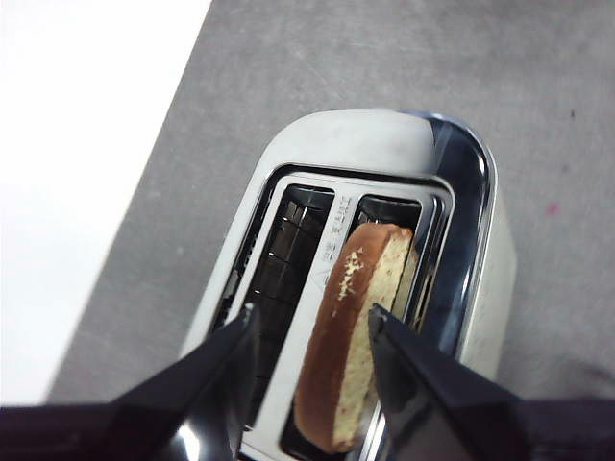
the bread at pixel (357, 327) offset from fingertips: 1.8 centimeters to the right, 2.7 centimeters down, 3.8 centimeters forward
